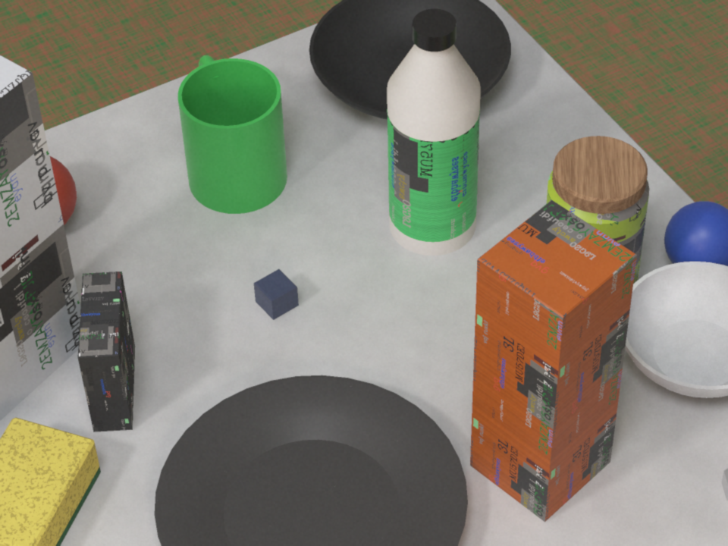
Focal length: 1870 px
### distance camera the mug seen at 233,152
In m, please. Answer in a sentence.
In this image, the depth of the mug seen at 233,152 is roughly 1.39 meters.

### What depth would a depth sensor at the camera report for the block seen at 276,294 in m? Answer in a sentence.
The distance between the lens and the block seen at 276,294 is 1.35 meters.

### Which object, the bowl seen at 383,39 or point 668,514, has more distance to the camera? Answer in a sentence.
Of the bowl seen at 383,39 and point 668,514, the camera is farther from the bowl seen at 383,39.

